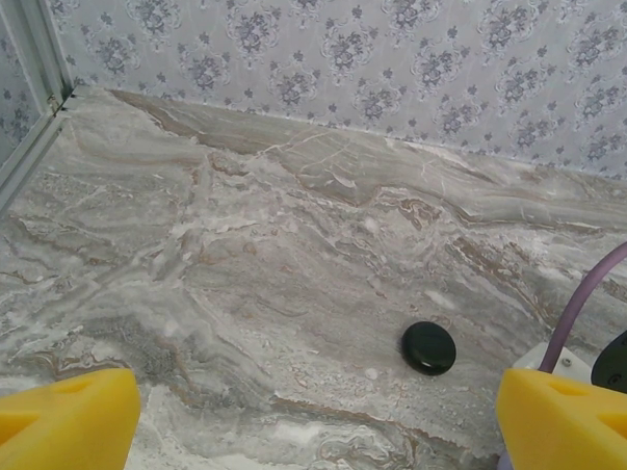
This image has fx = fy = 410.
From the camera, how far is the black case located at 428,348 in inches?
About 14.1 inches
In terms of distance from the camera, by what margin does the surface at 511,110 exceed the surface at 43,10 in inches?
About 3.4 inches
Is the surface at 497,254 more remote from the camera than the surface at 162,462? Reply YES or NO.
YES
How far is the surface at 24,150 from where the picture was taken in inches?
About 18.5 inches
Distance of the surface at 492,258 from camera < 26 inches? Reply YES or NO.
YES
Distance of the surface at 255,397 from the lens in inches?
About 12.8 inches
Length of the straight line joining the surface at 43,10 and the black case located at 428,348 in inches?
About 22.3 inches
